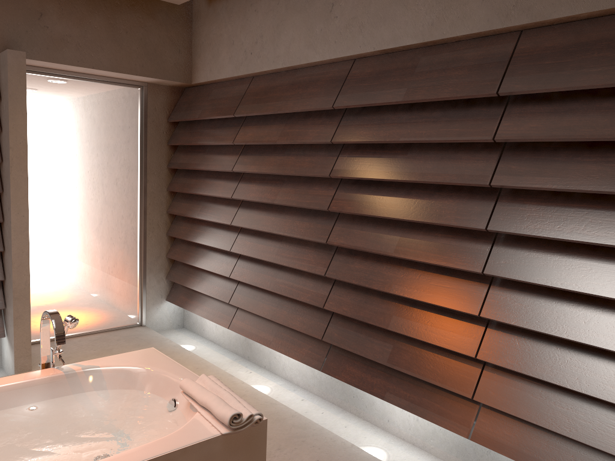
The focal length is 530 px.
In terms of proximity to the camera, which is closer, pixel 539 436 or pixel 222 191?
pixel 539 436

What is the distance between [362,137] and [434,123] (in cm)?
43

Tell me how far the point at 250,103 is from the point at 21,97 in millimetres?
1395

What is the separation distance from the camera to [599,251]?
202 cm

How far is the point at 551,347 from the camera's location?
2.15 m

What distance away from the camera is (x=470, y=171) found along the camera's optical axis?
92.5 inches

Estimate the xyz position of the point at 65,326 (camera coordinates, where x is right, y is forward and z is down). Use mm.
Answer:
(-1018, 2237, 402)

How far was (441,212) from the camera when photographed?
8.10 feet

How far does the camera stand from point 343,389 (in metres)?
3.23

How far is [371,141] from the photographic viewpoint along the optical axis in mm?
2736

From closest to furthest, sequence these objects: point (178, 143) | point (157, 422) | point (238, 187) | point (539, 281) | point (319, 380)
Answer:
point (157, 422), point (539, 281), point (319, 380), point (238, 187), point (178, 143)

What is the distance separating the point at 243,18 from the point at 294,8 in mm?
550

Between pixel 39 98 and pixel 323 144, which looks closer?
pixel 323 144

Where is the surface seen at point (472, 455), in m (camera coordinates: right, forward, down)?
(0.80, 2.57, 1.09)

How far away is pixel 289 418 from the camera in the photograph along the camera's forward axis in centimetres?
294

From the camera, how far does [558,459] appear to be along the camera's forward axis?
6.95 feet

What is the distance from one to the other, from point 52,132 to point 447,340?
3106 millimetres

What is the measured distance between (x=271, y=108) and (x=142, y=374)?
1.83 metres

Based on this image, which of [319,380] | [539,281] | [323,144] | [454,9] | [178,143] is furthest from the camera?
[178,143]

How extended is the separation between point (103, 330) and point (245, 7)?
270cm

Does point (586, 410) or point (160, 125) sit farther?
point (160, 125)

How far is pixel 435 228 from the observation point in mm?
2568

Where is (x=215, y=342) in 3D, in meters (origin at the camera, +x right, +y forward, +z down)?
(-0.74, 4.32, 0.91)
